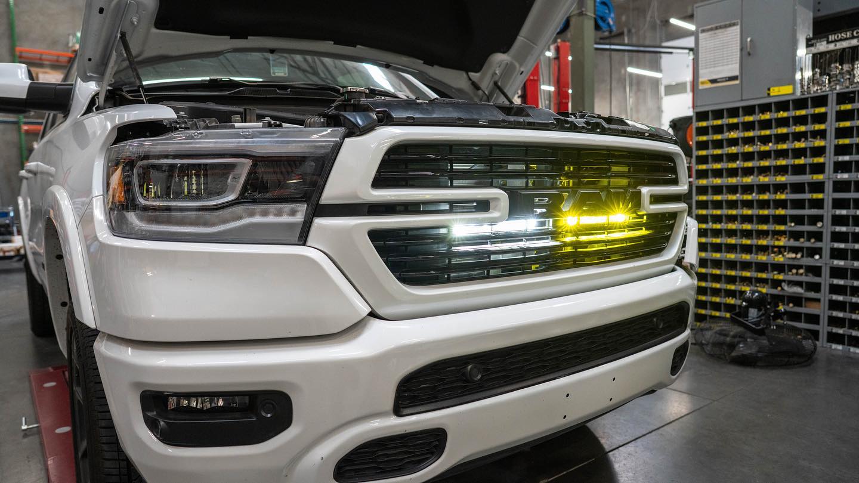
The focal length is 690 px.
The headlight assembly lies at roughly 1.58 metres from the camera.
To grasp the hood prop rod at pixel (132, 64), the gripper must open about 0.02 metres.
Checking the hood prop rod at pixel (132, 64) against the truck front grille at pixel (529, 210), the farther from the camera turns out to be the hood prop rod.
